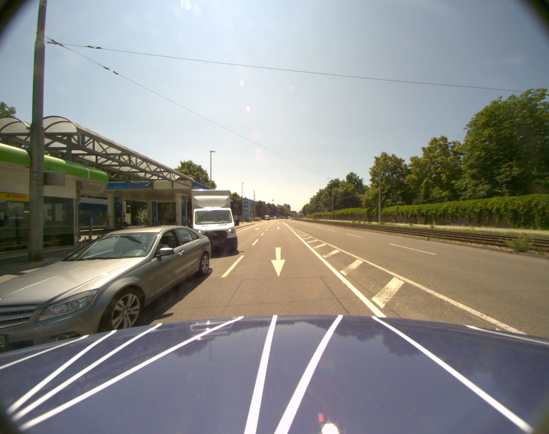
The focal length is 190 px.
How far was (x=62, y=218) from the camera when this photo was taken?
12.6 metres

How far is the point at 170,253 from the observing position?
14.3 feet

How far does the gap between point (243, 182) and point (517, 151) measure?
44.0 m

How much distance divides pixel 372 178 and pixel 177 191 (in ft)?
132

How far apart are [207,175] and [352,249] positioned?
5088 centimetres

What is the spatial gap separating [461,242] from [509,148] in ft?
58.9

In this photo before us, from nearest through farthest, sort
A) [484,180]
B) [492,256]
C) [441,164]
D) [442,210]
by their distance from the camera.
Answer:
[492,256]
[484,180]
[442,210]
[441,164]

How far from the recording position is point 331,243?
37.5 feet

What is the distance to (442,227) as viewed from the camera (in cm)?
2274

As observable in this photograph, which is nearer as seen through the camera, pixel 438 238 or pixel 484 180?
pixel 438 238

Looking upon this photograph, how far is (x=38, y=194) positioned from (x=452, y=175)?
147 feet

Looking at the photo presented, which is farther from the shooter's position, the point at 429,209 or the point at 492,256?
the point at 429,209

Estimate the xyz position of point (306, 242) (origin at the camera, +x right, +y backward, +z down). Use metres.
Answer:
(1.95, -12.26, 1.47)

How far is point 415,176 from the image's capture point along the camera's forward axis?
1403 inches

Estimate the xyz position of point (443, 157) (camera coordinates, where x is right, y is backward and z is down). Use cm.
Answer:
(2767, -3174, -1016)

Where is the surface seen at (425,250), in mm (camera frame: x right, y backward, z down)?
(6975, -8981, 1451)

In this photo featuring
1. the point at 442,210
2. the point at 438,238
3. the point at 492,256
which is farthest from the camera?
the point at 442,210

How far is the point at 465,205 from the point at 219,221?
2685cm

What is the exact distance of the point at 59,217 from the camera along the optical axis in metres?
12.5

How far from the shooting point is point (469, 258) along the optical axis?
7265 mm

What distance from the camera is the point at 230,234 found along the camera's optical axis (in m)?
8.53

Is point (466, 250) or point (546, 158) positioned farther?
point (546, 158)

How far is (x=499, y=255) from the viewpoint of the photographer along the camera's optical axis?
7.87 meters
